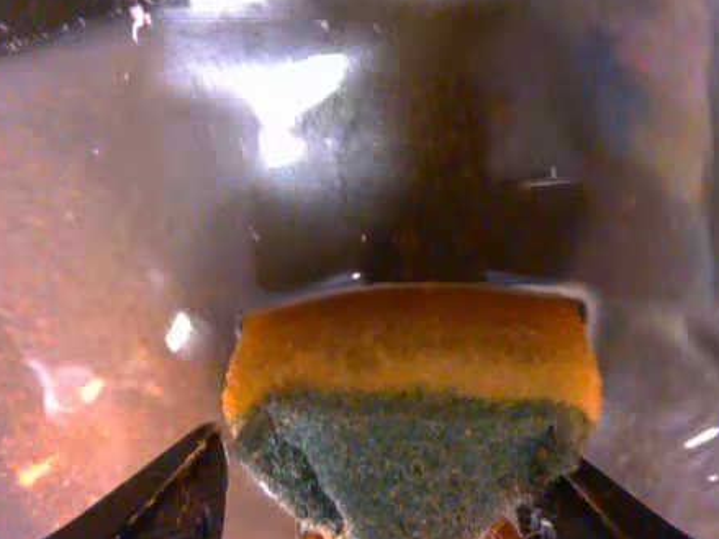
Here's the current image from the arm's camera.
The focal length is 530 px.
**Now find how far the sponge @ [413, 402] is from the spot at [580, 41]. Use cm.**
5.5cm.

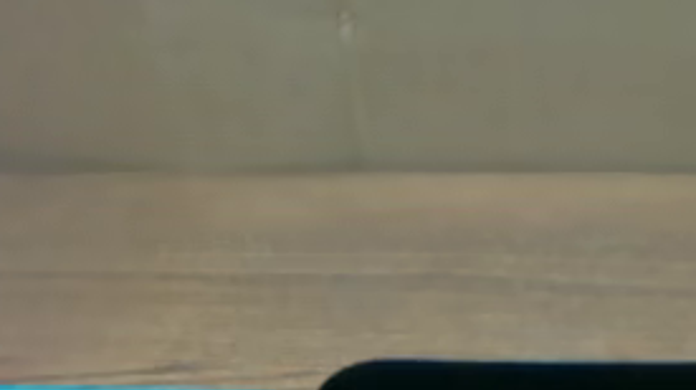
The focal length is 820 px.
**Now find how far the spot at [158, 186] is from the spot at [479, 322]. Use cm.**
32.7cm.

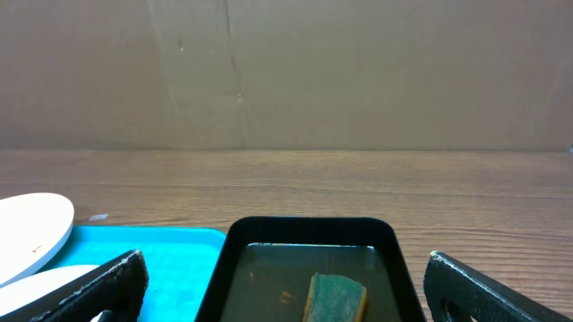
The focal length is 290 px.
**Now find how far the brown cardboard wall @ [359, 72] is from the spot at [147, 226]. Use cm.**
45.1cm.

